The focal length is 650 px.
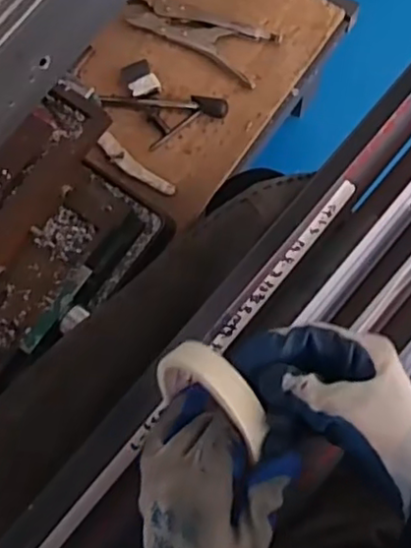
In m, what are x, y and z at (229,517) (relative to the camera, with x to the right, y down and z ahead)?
(0.014, 0.137, 0.397)

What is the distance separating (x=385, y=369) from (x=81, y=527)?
0.306 metres

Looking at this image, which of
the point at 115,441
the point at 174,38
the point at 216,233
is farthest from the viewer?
the point at 174,38

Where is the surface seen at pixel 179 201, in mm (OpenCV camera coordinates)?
(-32, -91, 795)

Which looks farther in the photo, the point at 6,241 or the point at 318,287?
the point at 6,241

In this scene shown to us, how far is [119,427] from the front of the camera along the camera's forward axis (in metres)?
0.574

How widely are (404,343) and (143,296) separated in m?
0.244

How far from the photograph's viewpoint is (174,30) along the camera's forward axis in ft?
2.677

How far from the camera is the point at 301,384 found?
389 millimetres

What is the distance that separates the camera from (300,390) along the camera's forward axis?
1.271ft

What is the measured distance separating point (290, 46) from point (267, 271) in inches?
14.84

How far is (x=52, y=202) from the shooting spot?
0.683m

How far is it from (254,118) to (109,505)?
0.474 meters

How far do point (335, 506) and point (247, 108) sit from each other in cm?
47.2

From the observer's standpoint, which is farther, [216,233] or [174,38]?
[174,38]

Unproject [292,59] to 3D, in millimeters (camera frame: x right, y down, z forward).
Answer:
(115, -282, 819)

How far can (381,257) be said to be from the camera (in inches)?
23.49

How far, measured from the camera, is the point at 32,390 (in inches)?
24.61

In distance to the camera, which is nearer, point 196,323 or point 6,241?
point 196,323

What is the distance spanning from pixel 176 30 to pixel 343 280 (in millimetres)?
425

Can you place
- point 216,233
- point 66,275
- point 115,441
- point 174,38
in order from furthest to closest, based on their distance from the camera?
point 174,38 > point 66,275 > point 216,233 > point 115,441

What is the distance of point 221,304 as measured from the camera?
0.587m

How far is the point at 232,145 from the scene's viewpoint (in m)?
0.808
